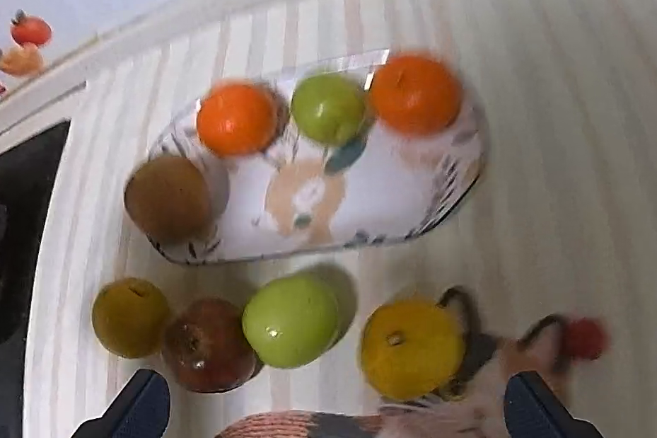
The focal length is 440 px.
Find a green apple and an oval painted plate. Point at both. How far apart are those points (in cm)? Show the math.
Green apple: at (293, 323), depth ≈ 25.3 cm
Oval painted plate: at (382, 189), depth ≈ 30.5 cm
Gap across the image ≈ 10.3 cm
Depth gap = 30.5 − 25.3 = 5.2 cm
Straight-line distance = √(gap across the image² + depth gap²) = √(10.3² + 5.2²) = 11.5 cm
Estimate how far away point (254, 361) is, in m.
0.280
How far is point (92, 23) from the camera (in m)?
0.415
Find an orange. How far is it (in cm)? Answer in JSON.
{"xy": [414, 93], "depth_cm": 26.6}
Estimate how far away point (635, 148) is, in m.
0.264
